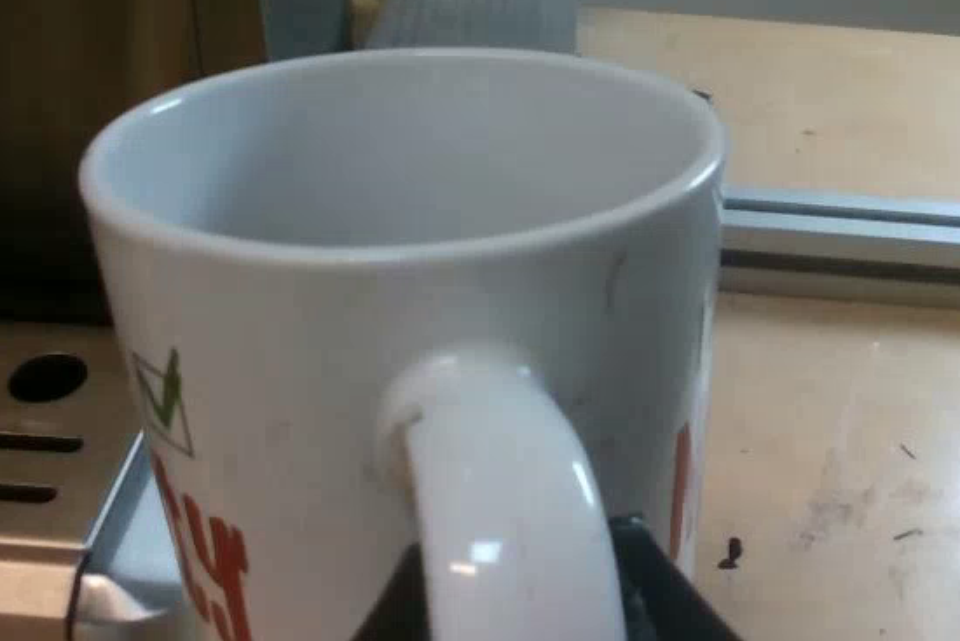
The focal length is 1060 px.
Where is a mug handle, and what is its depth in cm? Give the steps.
Location: (486, 454)
Endpoints: (426, 588), (610, 541)
Span in the image = sqrt((610 - 426)**2 + (588 - 541)**2) = 190 px
Actual span ~ 1.6 cm
Depth = focal length * actual span / span in the image = 1060 * 1.6 / 190 = 8.9 cm
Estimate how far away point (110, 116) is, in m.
0.295
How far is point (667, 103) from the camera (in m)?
0.149
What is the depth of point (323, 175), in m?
0.168
